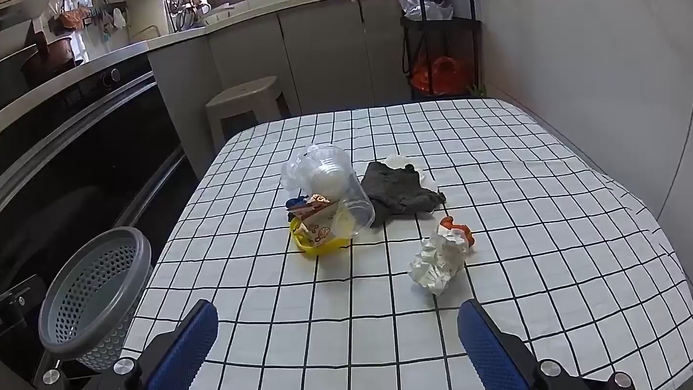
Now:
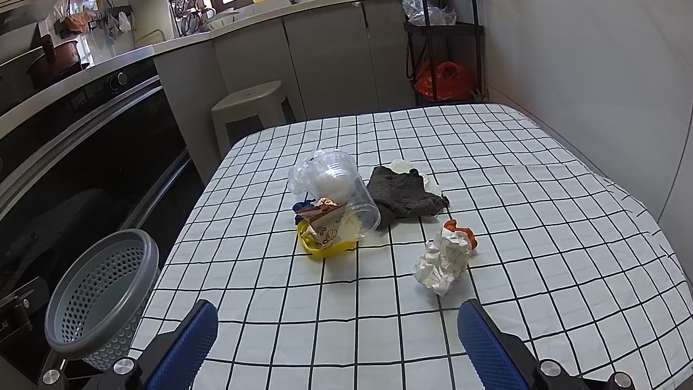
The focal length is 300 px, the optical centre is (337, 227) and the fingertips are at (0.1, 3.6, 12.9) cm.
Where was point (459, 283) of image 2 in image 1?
[456, 282]
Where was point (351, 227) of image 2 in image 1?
[344, 224]
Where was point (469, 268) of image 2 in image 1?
[466, 266]
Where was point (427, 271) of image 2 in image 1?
[423, 270]
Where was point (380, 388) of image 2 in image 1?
out of view
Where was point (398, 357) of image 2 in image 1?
[393, 358]
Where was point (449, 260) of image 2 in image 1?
[445, 259]
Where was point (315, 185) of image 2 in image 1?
[309, 181]
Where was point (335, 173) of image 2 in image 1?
[329, 169]
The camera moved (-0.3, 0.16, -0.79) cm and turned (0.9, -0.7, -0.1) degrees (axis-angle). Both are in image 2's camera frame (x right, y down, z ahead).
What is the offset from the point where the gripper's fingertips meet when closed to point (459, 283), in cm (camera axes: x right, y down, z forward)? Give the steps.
Match in image 1: (456, 282)
Lens distortion: small
With the camera's turn undone = (456, 282) rotated by (-0.9, 0.7, 0.1) degrees = (461, 287)
Parallax in y = 287 − 283 = 4 px, too small to triangulate
Depth ≈ 27.4 cm
Right of the camera ≈ 12.1 cm
Down from the camera ≈ 5.5 cm
Offset = (right, down, depth) − fingertips = (12.1, 5.5, 27.4) − (0.1, 3.6, 12.9) = (12.0, 1.9, 14.5) cm
Between the fingers? no
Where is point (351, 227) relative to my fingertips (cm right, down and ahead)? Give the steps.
Match in image 1: (344, 224)
Lens distortion: small
With the camera's turn undone = (344, 224) rotated by (-0.9, 0.7, 0.1) degrees = (348, 229)
Parallax in x = 348 − 351 = -3 px, too small to triangulate
Depth ≈ 30.4 cm
Right of the camera = (x − centre x) × depth ÷ focal length = (351 − 337) × 30.4 ÷ 300 = 1.4 cm
Down from the camera = (y − centre y) × depth ÷ focal length = (227 − 227) × 30.4 ÷ 300 = 0.0 cm
Offset = (right, down, depth) − fingertips = (1.4, 0.0, 30.4) − (0.1, 3.6, 12.9) = (1.3, -3.6, 17.5) cm
Between the fingers? no
